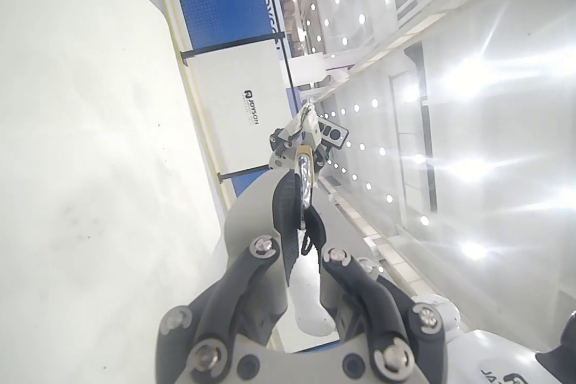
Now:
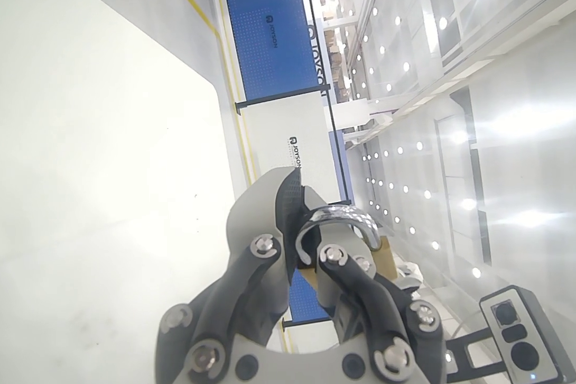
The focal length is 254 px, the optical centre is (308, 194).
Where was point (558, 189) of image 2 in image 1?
[496, 140]
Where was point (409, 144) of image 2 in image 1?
[365, 101]
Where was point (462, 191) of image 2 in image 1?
[413, 147]
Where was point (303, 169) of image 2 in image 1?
[260, 125]
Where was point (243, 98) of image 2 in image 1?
[189, 47]
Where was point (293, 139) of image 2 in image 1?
[248, 93]
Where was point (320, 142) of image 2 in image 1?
[277, 96]
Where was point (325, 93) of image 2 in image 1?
[280, 45]
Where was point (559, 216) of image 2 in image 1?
[498, 168]
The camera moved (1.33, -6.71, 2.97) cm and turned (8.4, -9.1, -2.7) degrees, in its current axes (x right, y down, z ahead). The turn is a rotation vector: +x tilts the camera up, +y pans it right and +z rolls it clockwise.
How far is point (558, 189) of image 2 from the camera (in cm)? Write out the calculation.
In image 1: (496, 140)
Lens distortion: too large to triangulate
Depth ≈ 285.5 cm
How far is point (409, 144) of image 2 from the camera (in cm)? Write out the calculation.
In image 1: (365, 101)
Lens distortion: small
Corrected for the turn = (365, 101) rotated by (-8.4, 9.1, 2.7) degrees = (410, 142)
Disparity in y = 142 − 144 = -2 px, too small to triangulate
Depth ≈ 615.8 cm
